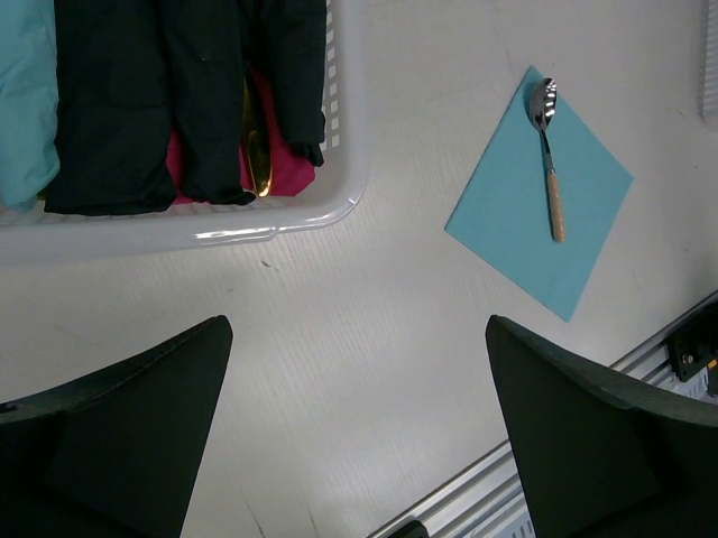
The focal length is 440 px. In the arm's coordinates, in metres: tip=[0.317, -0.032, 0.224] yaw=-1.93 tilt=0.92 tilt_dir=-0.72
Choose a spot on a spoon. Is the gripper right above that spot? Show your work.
Spoon: pixel (544, 95)
Spot straight below the gripper: (247, 287)
Error right in the picture: about 0.286 m
Error up in the picture: about 0.181 m
Picture right, in the arm's axes = (cos(yaw), sin(yaw)) = (cos(-1.93), sin(-1.93)) = (-0.352, -0.936)
Picture up, in the arm's axes = (-sin(yaw), cos(yaw)) = (0.936, -0.352)
Move = error right * picture right + error up * picture up = 0.286 * (-0.352, -0.936) + 0.181 * (0.936, -0.352) = (0.069, -0.331) m
Goal = tip + move = (0.317, -0.032) + (0.069, -0.331) = (0.386, -0.363) m
Distance to move = sqrt(0.069^2 + (-0.331)^2) = 0.338 m
Lined up (within 0.02 m)? 0.338 >= 0.02, so no
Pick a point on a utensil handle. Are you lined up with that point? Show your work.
Utensil handle: pixel (554, 195)
Spot straight below the gripper: (247, 287)
Error right in the picture: about 0.317 m
Error up in the picture: about 0.086 m
Picture right, in the arm's axes = (cos(yaw), sin(yaw)) = (cos(-1.93), sin(-1.93)) = (-0.352, -0.936)
Picture up, in the arm's axes = (-sin(yaw), cos(yaw)) = (0.936, -0.352)
Move = error right * picture right + error up * picture up = 0.317 * (-0.352, -0.936) + 0.086 * (0.936, -0.352) = (-0.031, -0.327) m
Goal = tip + move = (0.317, -0.032) + (-0.031, -0.327) = (0.286, -0.359) m
Distance to move = sqrt((-0.031)^2 + (-0.327)^2) = 0.328 m
Lined up (within 0.02 m)? 0.328 >= 0.02, so no
